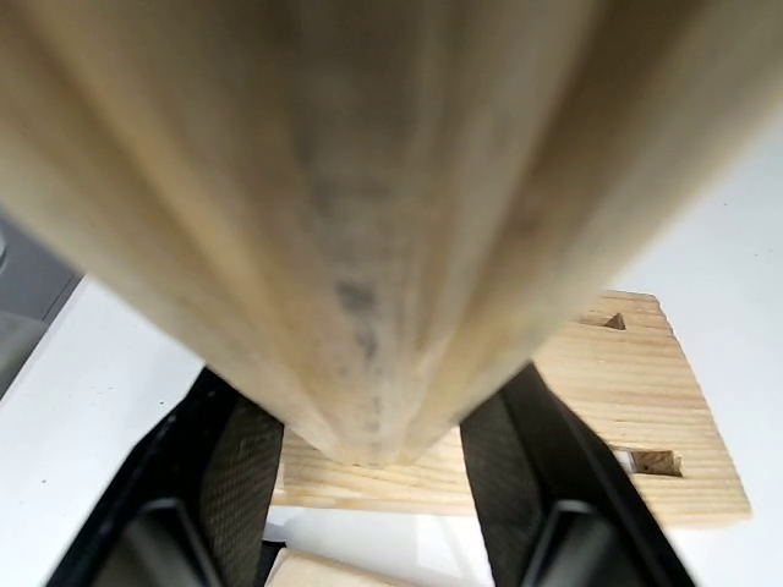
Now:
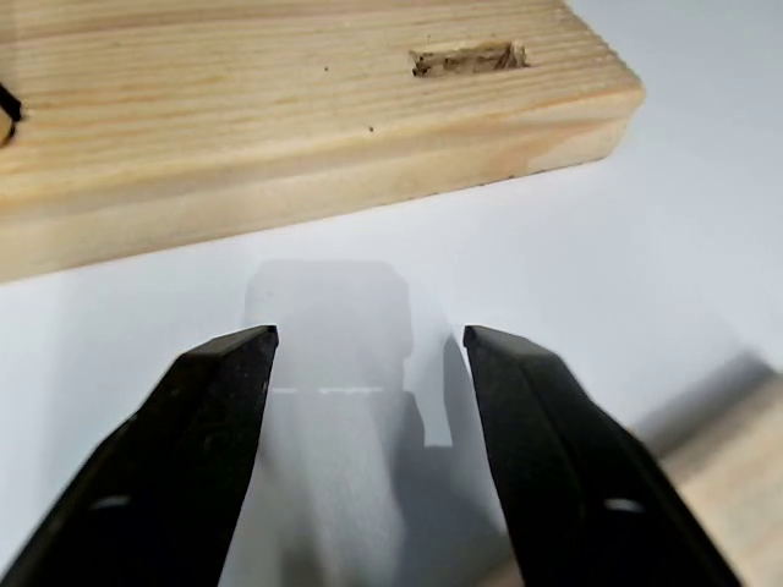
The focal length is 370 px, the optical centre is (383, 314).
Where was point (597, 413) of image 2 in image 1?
on the gripper
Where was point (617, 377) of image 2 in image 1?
out of view
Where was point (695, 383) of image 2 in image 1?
out of view
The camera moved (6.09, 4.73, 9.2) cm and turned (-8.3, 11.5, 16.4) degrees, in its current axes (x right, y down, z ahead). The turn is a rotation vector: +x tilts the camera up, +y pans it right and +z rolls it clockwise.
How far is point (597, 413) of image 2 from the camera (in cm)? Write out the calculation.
Same point in image 1: it moves with the camera, so can't triangulate
Estimated depth ~ 6.2 cm
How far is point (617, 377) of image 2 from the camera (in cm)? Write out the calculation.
Same point in image 1: out of view, so can't triangulate
Estimated depth ~ 11.1 cm
